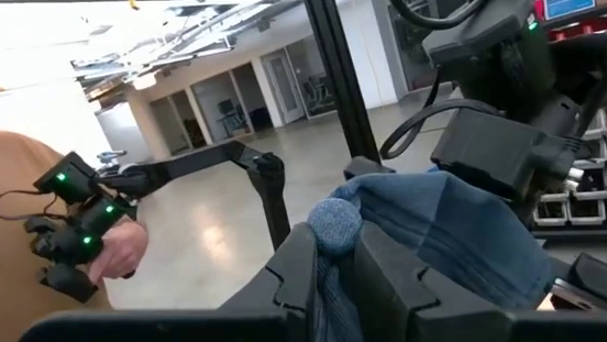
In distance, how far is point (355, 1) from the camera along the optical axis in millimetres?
5565

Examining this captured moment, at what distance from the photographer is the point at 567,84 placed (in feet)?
0.80

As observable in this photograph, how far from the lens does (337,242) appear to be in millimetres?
99

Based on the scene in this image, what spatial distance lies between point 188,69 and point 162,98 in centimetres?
62.8

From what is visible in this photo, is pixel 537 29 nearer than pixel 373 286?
No

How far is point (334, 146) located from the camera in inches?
197.79

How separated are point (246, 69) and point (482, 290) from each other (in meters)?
6.13

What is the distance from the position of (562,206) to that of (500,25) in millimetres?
2104

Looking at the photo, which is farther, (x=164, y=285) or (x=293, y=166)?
(x=293, y=166)

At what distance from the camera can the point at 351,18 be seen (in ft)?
18.47

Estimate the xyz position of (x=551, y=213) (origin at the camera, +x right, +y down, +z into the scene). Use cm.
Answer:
(134.8, 23.4, 193.4)

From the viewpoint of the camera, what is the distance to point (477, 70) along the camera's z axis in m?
0.22

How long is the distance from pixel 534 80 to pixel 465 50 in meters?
0.05

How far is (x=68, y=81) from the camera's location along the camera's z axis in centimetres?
447.2

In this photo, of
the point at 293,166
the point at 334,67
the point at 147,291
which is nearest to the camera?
the point at 334,67

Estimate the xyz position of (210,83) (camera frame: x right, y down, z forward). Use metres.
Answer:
(-1.547, -1.460, 5.878)

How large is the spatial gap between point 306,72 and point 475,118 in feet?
19.66

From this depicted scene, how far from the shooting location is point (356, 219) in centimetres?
10.4

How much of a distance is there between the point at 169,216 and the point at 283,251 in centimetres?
502.1

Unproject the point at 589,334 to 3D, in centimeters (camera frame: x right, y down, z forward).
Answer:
(2.8, 1.6, 3.5)

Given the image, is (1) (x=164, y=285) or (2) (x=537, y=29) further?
(1) (x=164, y=285)

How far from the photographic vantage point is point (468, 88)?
235 mm

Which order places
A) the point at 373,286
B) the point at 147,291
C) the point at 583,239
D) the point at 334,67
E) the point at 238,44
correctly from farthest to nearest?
the point at 238,44, the point at 147,291, the point at 583,239, the point at 334,67, the point at 373,286
